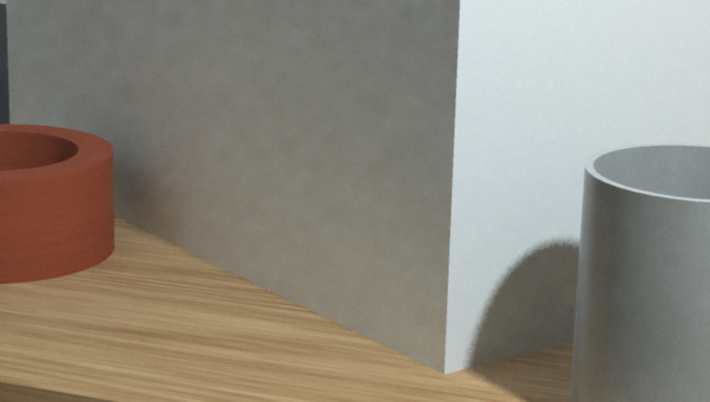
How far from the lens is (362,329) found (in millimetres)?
711

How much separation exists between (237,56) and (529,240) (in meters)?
0.16

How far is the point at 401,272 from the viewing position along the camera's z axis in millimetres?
684

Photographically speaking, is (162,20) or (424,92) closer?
(424,92)

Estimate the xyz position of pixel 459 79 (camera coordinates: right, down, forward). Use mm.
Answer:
(39, -45, 640)

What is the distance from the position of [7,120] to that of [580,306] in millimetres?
3858

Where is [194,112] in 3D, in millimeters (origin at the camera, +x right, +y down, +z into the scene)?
(-74, -41, 794)

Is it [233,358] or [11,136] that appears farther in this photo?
[11,136]

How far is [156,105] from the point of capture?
2.695 ft

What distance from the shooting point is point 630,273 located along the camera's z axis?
591mm

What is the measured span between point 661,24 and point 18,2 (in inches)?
15.04

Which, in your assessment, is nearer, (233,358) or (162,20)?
(233,358)

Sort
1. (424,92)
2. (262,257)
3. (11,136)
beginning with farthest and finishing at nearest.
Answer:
(11,136) > (262,257) > (424,92)

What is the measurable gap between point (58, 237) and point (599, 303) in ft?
0.90

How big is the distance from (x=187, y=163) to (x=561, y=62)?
0.699ft

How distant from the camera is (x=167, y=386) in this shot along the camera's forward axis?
651 mm

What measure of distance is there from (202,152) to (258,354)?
0.14 m

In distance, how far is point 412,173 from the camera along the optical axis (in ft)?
2.19

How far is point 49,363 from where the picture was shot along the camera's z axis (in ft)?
2.20

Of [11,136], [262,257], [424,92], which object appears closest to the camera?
[424,92]

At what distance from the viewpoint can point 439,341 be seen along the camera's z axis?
0.67 meters

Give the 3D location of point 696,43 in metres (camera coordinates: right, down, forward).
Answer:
(0.143, -0.066, 0.715)

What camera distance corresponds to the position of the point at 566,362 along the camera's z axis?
0.69 meters
